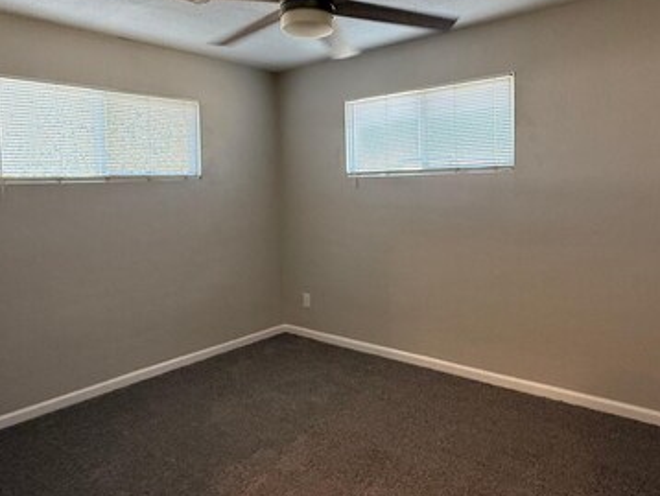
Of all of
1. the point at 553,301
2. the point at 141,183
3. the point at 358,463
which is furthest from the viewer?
the point at 141,183

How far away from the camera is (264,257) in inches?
171

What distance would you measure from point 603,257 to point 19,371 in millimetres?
3462

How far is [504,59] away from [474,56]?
0.21 metres

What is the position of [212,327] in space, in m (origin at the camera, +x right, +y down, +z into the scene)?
(-0.91, 0.61, 4.01)

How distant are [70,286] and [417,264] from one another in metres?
2.30

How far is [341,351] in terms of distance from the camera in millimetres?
3968

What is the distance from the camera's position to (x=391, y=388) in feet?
10.6

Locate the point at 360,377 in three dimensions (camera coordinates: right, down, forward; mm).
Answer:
(232, 880, 3437)

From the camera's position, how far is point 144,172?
11.6ft

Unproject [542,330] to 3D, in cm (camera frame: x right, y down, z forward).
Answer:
(133, 50, 293)

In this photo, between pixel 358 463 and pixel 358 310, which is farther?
pixel 358 310

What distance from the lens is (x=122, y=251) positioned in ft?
11.3

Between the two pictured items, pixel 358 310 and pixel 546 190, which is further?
pixel 358 310

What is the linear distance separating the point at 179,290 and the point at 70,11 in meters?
1.97

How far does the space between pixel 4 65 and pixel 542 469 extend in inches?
140

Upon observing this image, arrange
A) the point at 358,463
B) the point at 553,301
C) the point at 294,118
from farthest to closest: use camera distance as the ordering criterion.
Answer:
the point at 294,118, the point at 553,301, the point at 358,463

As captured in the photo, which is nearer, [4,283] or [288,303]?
[4,283]

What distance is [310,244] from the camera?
420 cm

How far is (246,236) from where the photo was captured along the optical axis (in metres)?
4.19

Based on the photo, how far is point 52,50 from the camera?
301 centimetres

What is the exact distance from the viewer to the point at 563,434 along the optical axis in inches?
99.5

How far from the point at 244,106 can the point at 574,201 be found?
2.68 metres
